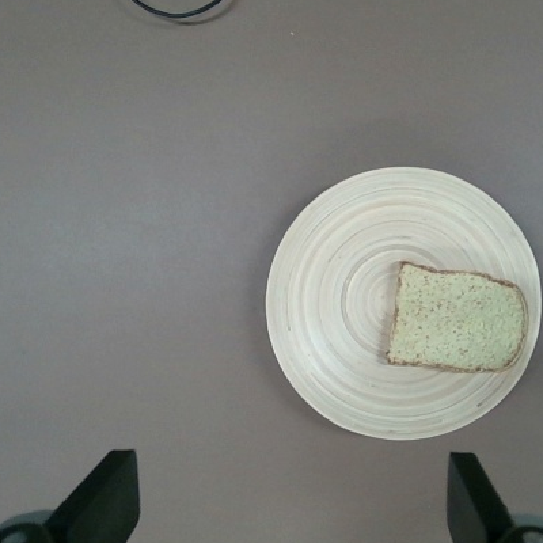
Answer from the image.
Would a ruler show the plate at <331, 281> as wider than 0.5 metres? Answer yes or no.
No

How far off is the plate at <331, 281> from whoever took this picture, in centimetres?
60.0 centimetres

